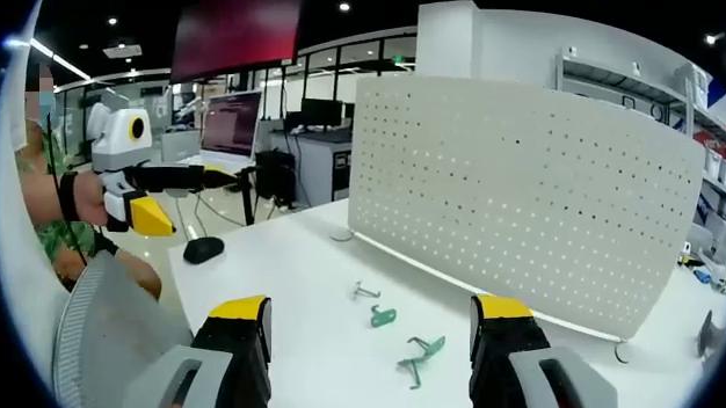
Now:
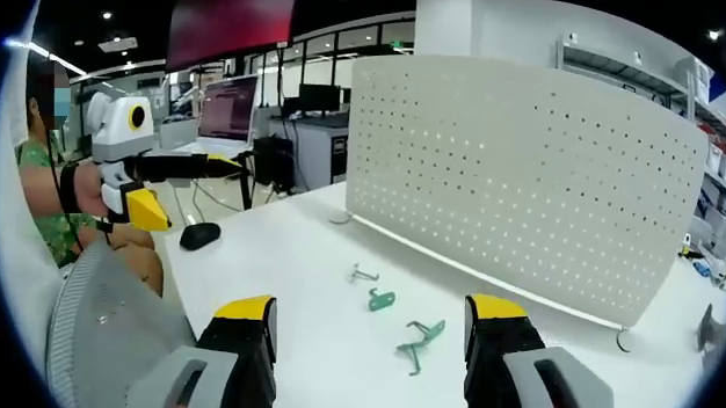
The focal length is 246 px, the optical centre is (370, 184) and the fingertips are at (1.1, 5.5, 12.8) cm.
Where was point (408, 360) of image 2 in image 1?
[408, 374]
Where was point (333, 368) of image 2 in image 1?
[335, 382]
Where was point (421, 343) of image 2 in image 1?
[422, 359]
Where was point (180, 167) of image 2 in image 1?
[177, 178]
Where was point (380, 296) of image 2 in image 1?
[382, 313]
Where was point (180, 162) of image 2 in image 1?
[177, 173]
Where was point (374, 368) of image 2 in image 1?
[374, 382]
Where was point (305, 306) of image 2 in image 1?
[308, 322]
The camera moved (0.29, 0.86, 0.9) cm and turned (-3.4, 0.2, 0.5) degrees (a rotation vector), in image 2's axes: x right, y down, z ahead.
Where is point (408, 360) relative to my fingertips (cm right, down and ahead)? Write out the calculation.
Same point in image 1: (408, 374)
Lens distortion: too large to triangulate
Depth by eye: about 24.3 cm
Right of the camera: about 4.6 cm
Down from the camera: about 21.6 cm
Offset = (right, down, depth) - fingertips = (4.6, 21.6, 24.3) - (1.1, 5.5, 12.8) = (3.5, 16.1, 11.5) cm
Between the fingers? no
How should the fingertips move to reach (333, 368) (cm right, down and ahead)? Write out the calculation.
Same point in image 1: (335, 382)
Lens distortion: too large to triangulate
Depth by eye: about 22.6 cm
Right of the camera: about -4.4 cm
Down from the camera: about 21.5 cm
Offset = (right, down, depth) - fingertips = (-4.4, 21.5, 22.6) - (1.1, 5.5, 12.8) = (-5.5, 16.0, 9.8) cm
Between the fingers? no
